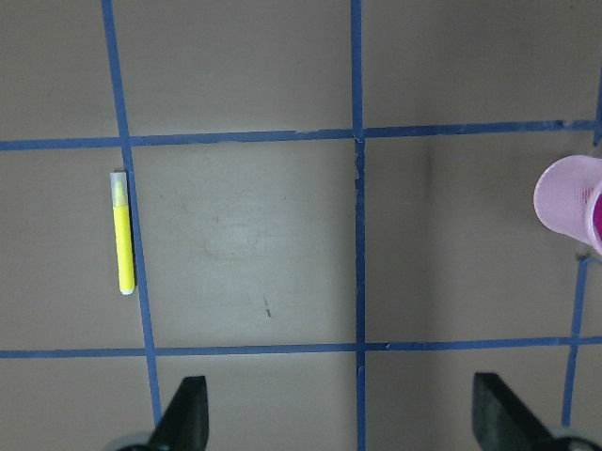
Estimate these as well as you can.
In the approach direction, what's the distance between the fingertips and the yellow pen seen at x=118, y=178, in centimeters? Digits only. 30.1
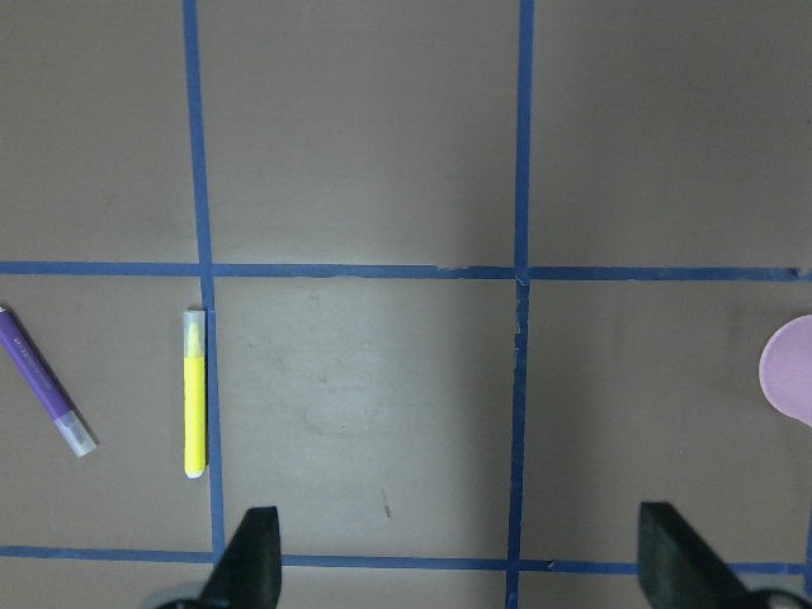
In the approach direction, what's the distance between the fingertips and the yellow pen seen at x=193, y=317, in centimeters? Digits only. 29.1
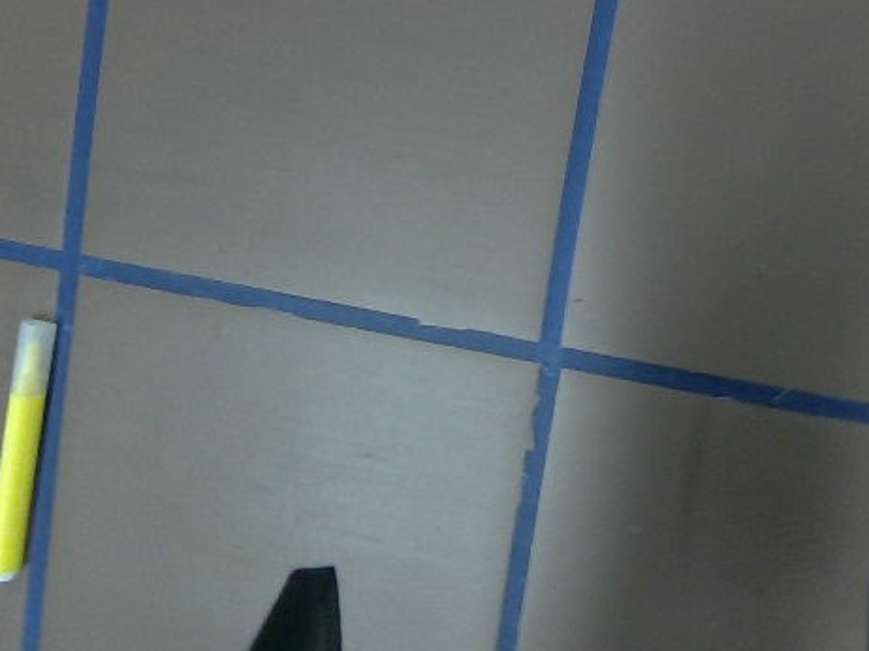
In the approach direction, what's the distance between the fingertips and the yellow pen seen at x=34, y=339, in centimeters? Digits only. 26.6
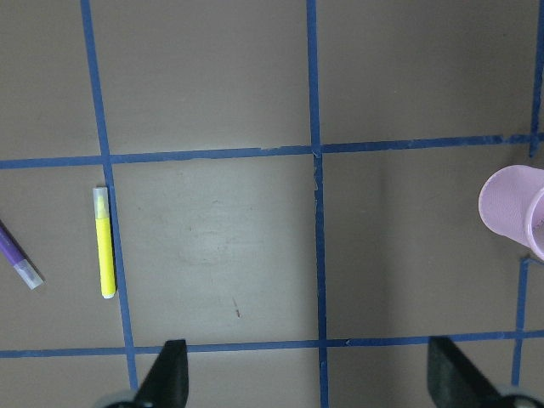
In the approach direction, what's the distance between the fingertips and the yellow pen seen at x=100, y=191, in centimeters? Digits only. 29.7
